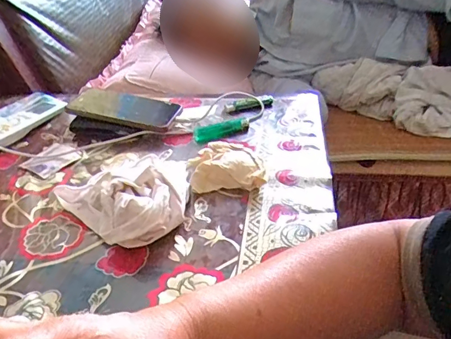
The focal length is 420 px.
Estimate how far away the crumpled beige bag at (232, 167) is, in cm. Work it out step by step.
Opposite edges: (189, 167), (262, 163)
True size across the line of sight ≈ 9.7 cm
Size in the image = √((262 − 189)² + (167 − 163)²) = 73 px
Distance from the camera = focal length × true size / size in the image = 420 × 9.7 / 73 = 55.8 cm
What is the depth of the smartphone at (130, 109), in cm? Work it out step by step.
Opposite edges: (71, 100), (173, 121)
True size across the line of sight ≈ 16.5 cm
Size in the image = √((173 − 71)² + (121 − 100)²) = 104 px
Distance from the camera = focal length × true size / size in the image = 420 × 16.5 / 104 = 66.6 cm
